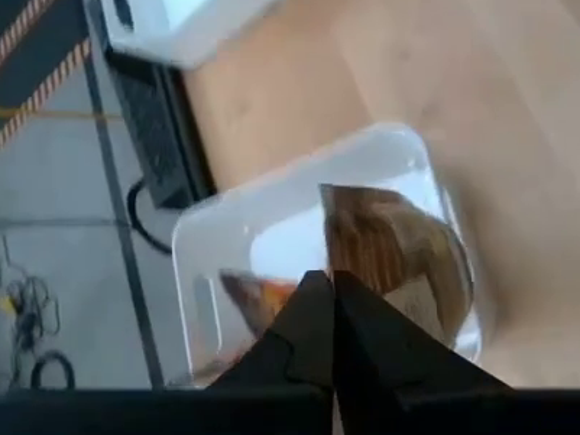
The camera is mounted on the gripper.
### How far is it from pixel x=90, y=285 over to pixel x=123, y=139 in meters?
About 0.63 metres

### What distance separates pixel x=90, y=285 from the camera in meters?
About 1.98 metres

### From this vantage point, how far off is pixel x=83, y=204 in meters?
About 2.08 metres

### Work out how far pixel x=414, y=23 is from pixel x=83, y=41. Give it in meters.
About 2.26 metres

